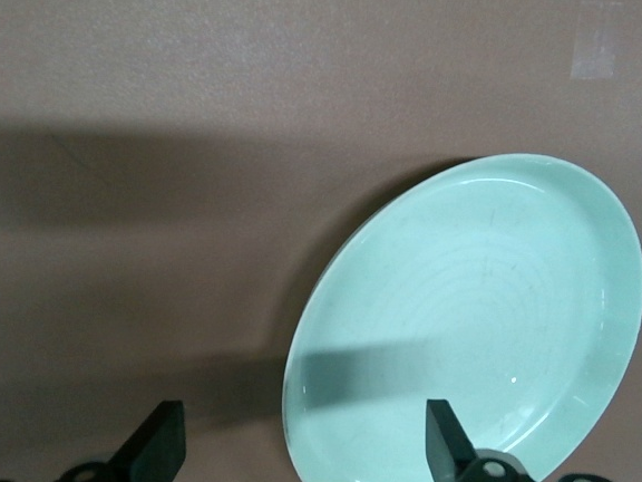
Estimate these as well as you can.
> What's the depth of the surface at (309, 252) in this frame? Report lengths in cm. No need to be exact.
The camera is 16 cm from the surface at (309, 252).
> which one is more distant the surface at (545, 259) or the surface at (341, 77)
It would be the surface at (545, 259).
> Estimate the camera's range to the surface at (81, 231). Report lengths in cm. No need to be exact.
Somewhere near 13 cm.
